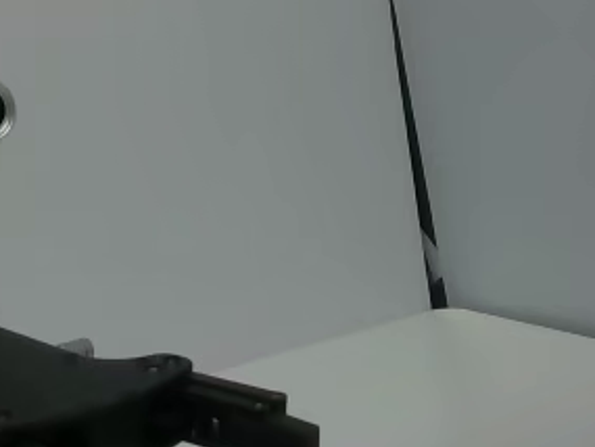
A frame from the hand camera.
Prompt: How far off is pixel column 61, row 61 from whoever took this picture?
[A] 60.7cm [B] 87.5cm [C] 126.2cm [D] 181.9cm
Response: B

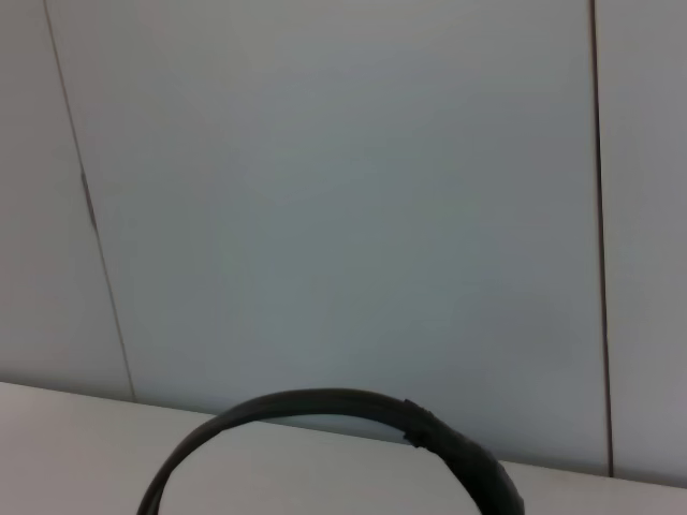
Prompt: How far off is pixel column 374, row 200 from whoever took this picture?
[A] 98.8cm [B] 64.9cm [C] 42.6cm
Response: C

